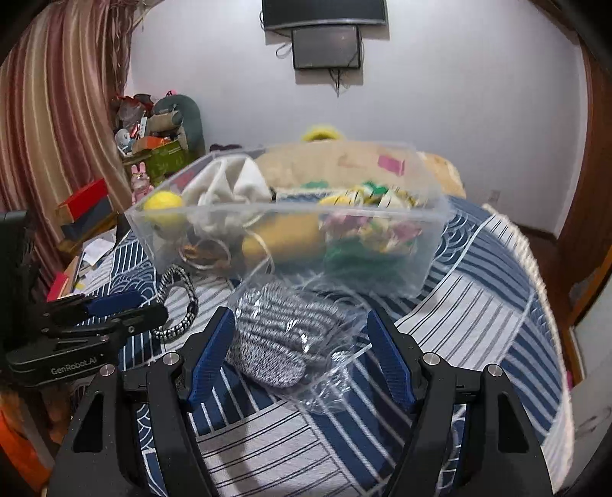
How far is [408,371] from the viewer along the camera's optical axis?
6.7 cm

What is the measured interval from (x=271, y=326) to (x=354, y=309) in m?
0.060

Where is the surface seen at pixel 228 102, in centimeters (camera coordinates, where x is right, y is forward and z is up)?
(-48.4, 133.9, 104.9)

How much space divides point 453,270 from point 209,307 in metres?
0.194

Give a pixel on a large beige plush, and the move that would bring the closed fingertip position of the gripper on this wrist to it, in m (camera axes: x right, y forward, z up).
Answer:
(337, 164), offset (0.044, 0.136, 0.142)

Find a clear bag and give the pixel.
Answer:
(275,337)

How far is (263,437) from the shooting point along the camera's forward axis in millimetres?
95

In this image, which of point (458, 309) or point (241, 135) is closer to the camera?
point (458, 309)

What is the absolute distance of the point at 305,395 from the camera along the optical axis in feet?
0.372

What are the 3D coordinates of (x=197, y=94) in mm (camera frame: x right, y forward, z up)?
(-742, 1330, 1171)

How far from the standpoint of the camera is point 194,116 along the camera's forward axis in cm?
134.9

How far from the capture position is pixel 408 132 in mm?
1198

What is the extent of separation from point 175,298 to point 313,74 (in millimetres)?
1472

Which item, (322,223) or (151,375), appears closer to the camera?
(151,375)

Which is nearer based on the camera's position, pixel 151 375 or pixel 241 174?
pixel 151 375

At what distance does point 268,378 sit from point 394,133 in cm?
150.3

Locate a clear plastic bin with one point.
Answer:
(432,237)

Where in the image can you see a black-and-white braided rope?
(184, 302)

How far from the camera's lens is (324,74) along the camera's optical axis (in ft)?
3.639

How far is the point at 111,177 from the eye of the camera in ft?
4.093

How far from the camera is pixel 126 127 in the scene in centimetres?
130.7
